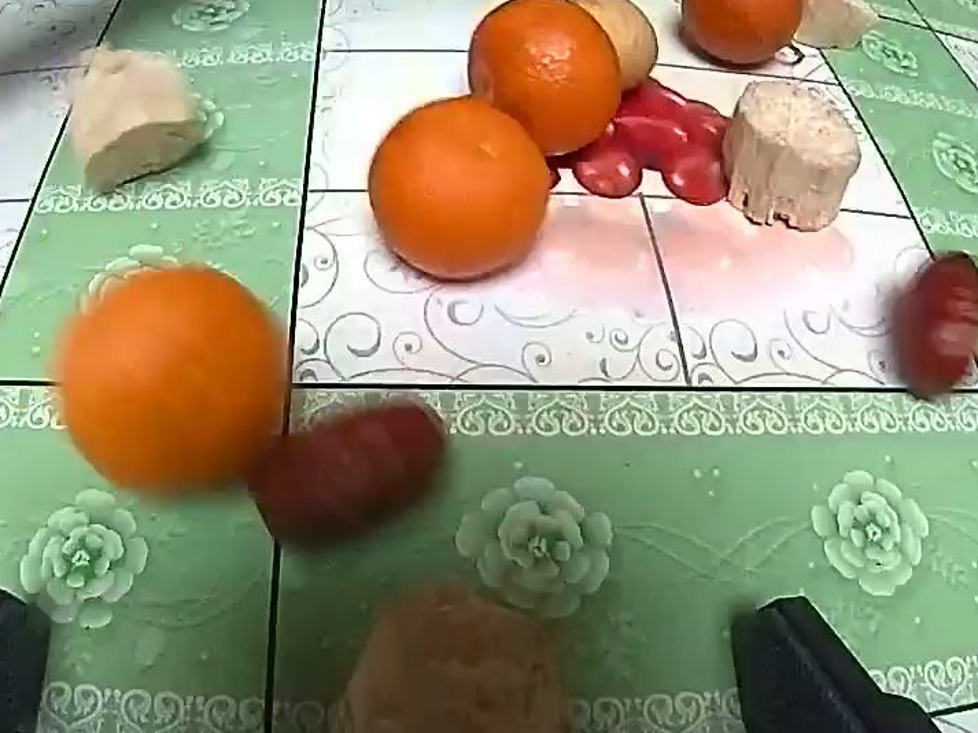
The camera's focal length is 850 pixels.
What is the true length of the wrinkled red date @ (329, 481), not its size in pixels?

2.8 cm

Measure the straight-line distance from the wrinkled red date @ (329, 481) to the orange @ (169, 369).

2.7 cm

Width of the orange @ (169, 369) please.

3.2 cm

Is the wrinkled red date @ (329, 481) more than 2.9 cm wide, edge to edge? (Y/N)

N

